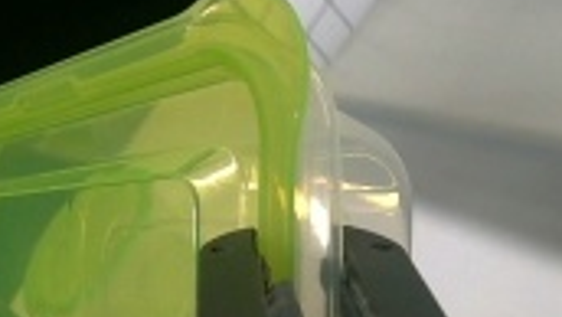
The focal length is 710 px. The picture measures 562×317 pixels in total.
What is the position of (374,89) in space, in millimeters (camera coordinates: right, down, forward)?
(47, -34, 375)

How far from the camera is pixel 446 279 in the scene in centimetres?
29.2

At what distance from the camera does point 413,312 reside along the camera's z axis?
8.4 centimetres

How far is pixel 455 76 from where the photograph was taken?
341 mm

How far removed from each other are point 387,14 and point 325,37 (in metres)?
0.066

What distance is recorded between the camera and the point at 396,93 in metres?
0.362

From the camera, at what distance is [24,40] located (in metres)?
1.160

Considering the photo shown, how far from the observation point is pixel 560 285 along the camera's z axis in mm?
257

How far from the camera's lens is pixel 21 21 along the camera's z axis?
1152 millimetres

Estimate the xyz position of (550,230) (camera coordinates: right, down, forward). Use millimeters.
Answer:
(101, 28, 274)

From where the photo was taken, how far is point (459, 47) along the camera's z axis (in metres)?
0.353

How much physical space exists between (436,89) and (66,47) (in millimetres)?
968

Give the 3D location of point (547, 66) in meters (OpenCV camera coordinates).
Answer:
(0.109, -0.037, 0.308)

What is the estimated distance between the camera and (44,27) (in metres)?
1.173
